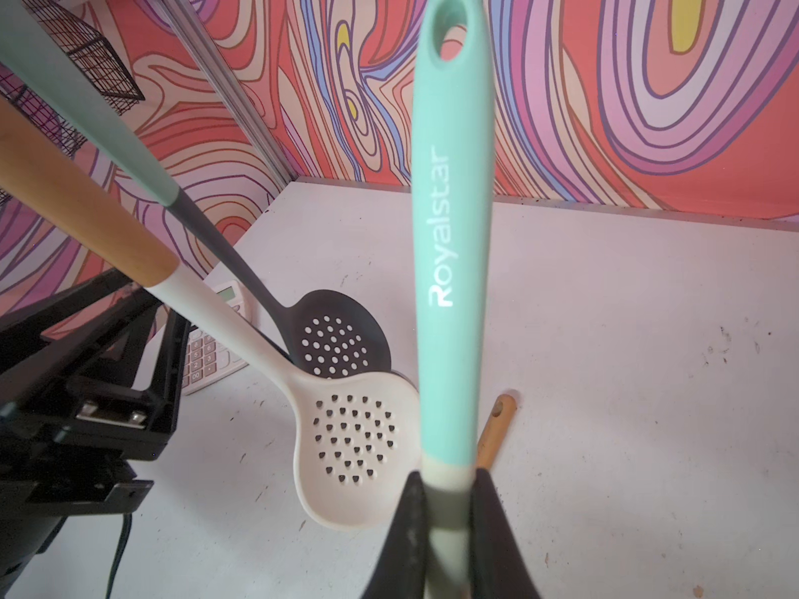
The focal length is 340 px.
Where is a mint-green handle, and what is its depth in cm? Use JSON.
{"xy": [452, 123], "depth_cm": 6.2}
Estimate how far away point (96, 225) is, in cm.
12.4
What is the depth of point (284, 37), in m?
0.553
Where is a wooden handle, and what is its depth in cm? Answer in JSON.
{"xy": [96, 223], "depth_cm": 12.4}
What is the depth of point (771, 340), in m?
0.353
